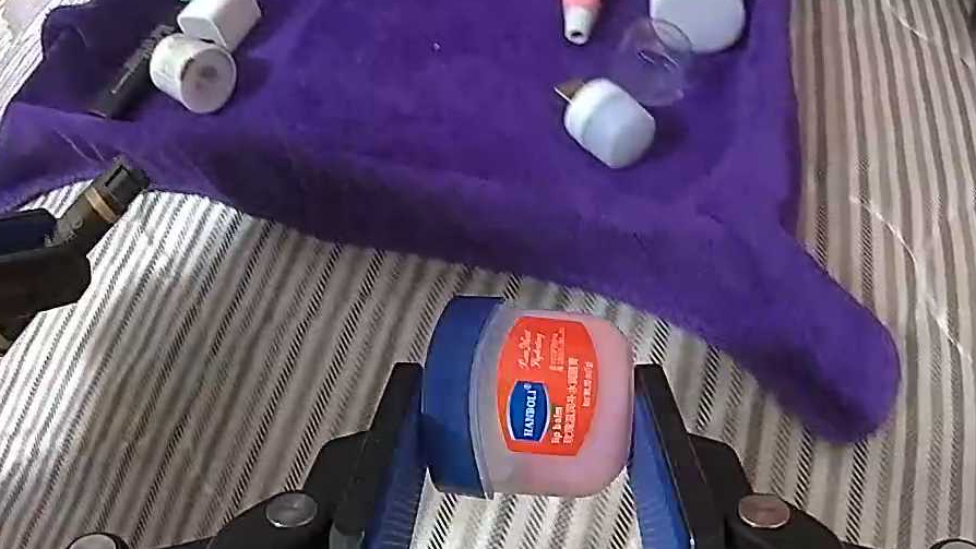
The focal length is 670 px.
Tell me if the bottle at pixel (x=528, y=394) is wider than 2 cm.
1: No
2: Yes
2
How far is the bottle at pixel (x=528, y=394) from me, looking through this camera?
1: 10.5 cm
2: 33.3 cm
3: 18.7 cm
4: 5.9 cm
1
